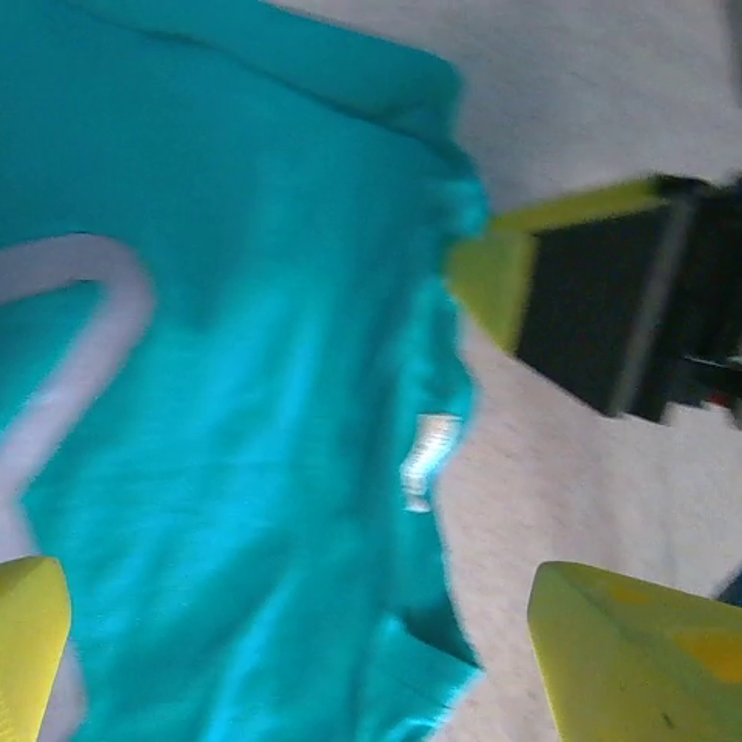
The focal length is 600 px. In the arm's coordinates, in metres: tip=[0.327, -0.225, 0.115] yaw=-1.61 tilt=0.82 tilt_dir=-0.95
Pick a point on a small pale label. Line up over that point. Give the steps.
Small pale label: pixel (428, 455)
Where the gripper would land: (96, 499)
Error right in the picture: about 0.124 m
Error up in the picture: about 0.001 m
Picture right, in the arm's axes = (cos(yaw), sin(yaw)) = (cos(-1.61), sin(-1.61)) = (-0.039, -0.999)
Picture up, in the arm's axes = (-sin(yaw), cos(yaw)) = (0.999, -0.039)
Move = error right * picture right + error up * picture up = 0.124 * (-0.039, -0.999) + 0.001 * (0.999, -0.039) = (-0.004, -0.124) m
Goal = tip + move = (0.327, -0.225) + (-0.004, -0.124) = (0.323, -0.349) m
Distance to move = sqrt((-0.004)^2 + (-0.124)^2) = 0.124 m
Already lined up (within 0.02 m)? 0.124 >= 0.02, so no
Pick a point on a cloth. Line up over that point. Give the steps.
Cloth: pixel (260, 309)
Where the gripper would land: (96, 499)
Error right in the picture: about 0.047 m
Error up in the picture: about 0.051 m
Picture right, in the arm's axes = (cos(yaw), sin(yaw)) = (cos(-1.61), sin(-1.61)) = (-0.039, -0.999)
Picture up, in the arm's axes = (-sin(yaw), cos(yaw)) = (0.999, -0.039)
Move = error right * picture right + error up * picture up = 0.047 * (-0.039, -0.999) + 0.051 * (0.999, -0.039) = (0.049, -0.049) m
Goal = tip + move = (0.327, -0.225) + (0.049, -0.049) = (0.376, -0.274) m
Distance to move = sqrt(0.049^2 + (-0.049)^2) = 0.069 m
Already lined up (within 0.02 m)? 0.069 >= 0.02, so no
